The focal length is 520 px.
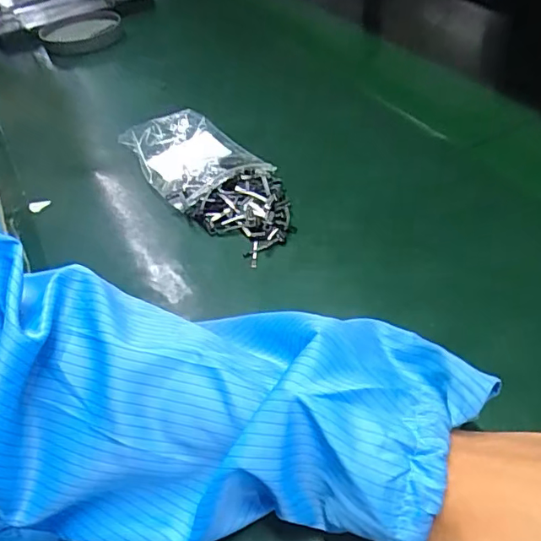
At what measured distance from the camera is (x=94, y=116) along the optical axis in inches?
28.08

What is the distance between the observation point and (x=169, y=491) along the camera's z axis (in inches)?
9.88

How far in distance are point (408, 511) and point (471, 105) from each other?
36.56 inches

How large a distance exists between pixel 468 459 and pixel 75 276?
0.705ft

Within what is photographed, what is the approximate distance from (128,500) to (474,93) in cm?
94.4

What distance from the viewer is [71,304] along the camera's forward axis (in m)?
0.277

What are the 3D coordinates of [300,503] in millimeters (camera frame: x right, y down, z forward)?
(14, 104, 228)

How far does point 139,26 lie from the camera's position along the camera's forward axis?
2.678 feet

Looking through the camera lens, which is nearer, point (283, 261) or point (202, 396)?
point (202, 396)

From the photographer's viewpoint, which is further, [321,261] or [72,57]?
[72,57]

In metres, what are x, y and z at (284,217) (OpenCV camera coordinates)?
(0.012, -0.042, 0.416)

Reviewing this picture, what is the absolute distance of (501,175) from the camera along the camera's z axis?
462 millimetres

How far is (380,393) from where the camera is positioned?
0.755 feet

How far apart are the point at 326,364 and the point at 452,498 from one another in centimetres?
7.6

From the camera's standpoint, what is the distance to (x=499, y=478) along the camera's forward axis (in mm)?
206

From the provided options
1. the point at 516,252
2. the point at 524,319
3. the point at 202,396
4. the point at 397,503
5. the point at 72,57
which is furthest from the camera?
the point at 72,57

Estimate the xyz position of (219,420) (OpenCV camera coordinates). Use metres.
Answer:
(-0.024, 0.070, 0.240)

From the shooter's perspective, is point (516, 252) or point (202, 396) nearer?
point (202, 396)

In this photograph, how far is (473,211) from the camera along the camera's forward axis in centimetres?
40.9

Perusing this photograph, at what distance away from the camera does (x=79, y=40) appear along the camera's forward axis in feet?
2.468

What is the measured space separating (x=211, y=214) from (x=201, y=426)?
0.222m

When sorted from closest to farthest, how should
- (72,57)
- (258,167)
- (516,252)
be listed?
(516,252) < (258,167) < (72,57)
